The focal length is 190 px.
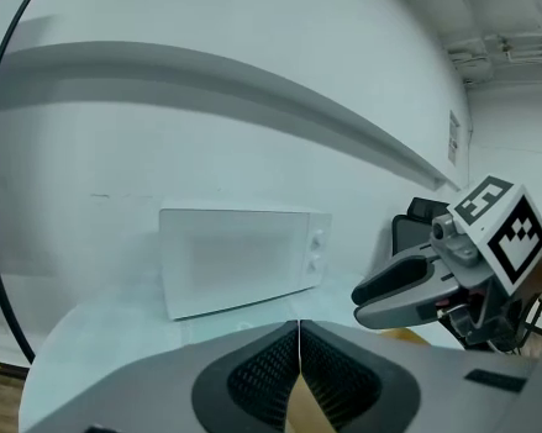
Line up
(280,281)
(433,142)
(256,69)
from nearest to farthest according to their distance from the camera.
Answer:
(280,281)
(256,69)
(433,142)

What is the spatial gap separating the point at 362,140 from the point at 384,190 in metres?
0.427

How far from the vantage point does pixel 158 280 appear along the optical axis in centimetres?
53.1

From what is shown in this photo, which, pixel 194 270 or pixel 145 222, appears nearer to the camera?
pixel 194 270

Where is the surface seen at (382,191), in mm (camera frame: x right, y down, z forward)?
(794, -190, 1201)

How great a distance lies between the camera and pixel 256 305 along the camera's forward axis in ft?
1.545

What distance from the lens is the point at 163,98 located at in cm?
60.7

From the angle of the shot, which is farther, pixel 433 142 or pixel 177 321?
pixel 433 142

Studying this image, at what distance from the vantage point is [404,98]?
3.128ft

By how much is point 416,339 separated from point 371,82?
115.9cm

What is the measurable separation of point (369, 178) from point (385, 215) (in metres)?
0.367

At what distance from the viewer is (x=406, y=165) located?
130.5cm

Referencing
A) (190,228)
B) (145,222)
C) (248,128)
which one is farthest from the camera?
(248,128)

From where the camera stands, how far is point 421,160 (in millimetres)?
1222

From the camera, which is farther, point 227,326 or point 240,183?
point 240,183

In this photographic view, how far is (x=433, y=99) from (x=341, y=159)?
1.272m

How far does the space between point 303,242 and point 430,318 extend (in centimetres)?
39.5

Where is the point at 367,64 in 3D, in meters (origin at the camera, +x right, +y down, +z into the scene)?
(0.490, -0.840, 0.782)

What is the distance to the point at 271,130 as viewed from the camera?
0.803 meters

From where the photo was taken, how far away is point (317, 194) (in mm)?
966

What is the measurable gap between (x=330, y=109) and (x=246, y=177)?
0.523 m

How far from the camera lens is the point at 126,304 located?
0.395m

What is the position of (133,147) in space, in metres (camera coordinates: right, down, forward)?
(-0.503, -0.255, 0.600)
